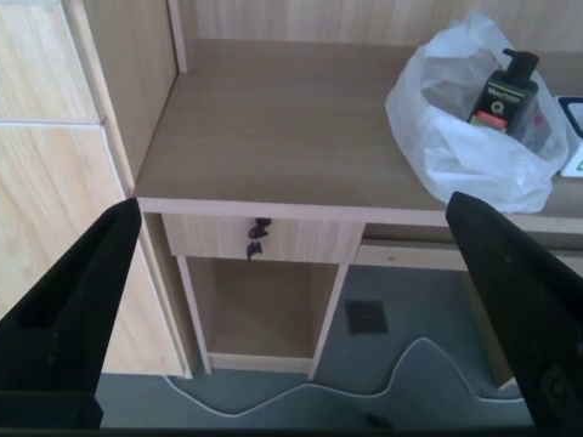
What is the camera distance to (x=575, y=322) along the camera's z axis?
0.268 ft

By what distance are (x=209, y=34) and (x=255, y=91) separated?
19.7 cm

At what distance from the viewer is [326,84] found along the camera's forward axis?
26.59 inches

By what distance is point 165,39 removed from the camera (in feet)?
1.94

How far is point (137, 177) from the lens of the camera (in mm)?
502

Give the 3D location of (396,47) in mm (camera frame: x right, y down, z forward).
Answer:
(197, -322, 773)

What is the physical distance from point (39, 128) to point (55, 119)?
0.02 meters

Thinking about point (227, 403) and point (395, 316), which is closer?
point (227, 403)

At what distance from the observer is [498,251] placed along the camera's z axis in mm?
106

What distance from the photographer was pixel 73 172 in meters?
0.45

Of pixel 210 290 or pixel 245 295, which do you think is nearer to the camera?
pixel 210 290

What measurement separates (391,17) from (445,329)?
0.79 metres

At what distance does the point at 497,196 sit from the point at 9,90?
535mm

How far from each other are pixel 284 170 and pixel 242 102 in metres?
0.17

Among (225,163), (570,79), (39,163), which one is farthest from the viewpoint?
(570,79)

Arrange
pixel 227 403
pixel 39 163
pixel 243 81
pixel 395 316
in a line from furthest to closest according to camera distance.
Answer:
pixel 395 316
pixel 227 403
pixel 243 81
pixel 39 163

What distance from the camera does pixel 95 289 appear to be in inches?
3.58

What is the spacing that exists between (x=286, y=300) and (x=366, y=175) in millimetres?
540

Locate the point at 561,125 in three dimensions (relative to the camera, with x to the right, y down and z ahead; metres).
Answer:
(0.351, -0.121, 0.551)

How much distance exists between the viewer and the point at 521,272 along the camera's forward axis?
0.10 meters

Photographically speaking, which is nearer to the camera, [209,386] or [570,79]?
[570,79]

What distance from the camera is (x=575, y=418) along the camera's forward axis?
0.262 feet

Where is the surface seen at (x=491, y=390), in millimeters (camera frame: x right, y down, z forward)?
(493, 428, 1019)
